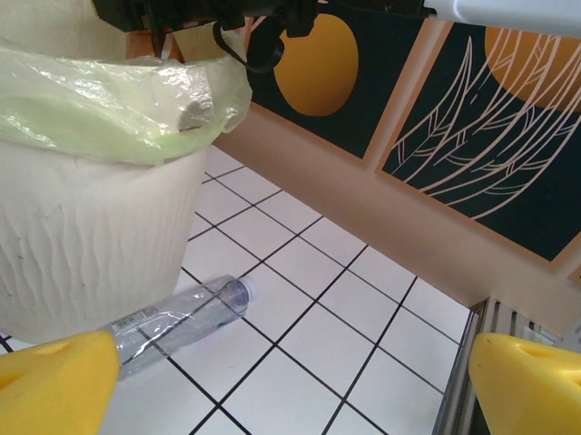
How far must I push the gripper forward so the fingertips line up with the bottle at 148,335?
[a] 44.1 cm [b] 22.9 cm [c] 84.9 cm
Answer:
b
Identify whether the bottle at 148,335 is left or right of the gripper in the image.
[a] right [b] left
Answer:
b
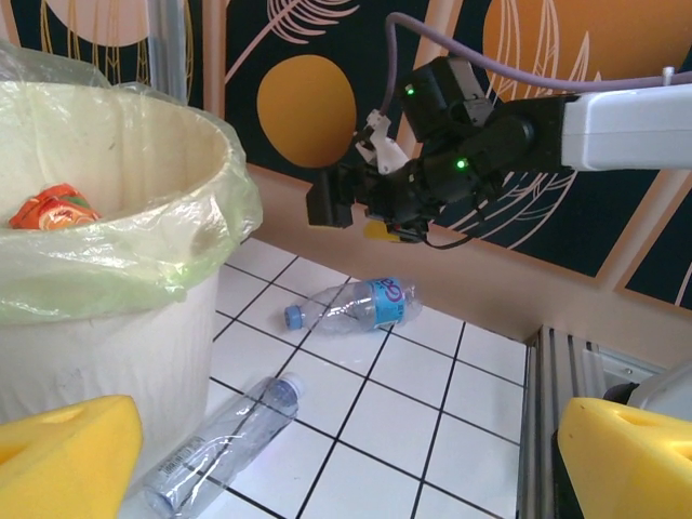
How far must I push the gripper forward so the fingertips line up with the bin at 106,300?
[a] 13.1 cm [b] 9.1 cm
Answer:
a
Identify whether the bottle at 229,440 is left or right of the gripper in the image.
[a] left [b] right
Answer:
a
